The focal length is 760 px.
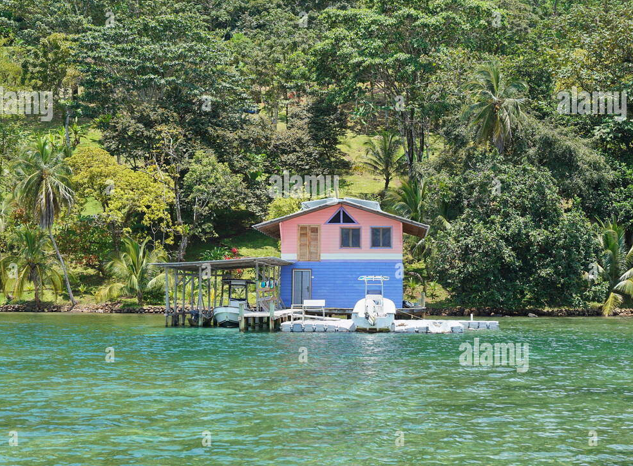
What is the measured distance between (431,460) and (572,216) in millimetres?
32712

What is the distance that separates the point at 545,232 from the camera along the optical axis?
4219 centimetres

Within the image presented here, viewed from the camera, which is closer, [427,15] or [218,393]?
[218,393]

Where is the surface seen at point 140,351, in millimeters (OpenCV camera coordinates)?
(-6274, 4227, 26989)

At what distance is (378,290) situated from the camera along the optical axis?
40066 mm

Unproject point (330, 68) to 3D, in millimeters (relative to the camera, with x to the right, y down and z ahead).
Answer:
(951, -11576, 53146)

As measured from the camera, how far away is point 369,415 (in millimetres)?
16353

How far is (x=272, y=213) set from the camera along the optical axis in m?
50.8

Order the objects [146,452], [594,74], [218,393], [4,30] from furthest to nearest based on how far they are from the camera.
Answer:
[4,30], [594,74], [218,393], [146,452]

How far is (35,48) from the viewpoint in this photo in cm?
6405

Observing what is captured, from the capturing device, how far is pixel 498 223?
140ft

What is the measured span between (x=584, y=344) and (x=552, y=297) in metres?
14.4

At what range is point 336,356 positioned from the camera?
26.3 meters

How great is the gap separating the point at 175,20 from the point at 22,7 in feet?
82.2

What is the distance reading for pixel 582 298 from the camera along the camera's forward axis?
43.1 m

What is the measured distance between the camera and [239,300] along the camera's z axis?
4111 centimetres

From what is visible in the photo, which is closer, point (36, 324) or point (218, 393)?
point (218, 393)

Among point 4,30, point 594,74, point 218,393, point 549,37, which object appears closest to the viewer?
point 218,393

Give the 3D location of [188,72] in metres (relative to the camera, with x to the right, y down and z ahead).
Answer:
(-8.85, -11.13, 52.18)

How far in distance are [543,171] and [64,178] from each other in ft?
93.8

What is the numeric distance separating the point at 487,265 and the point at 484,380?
21.7m

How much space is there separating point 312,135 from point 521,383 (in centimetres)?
3799

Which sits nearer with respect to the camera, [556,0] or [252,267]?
[252,267]
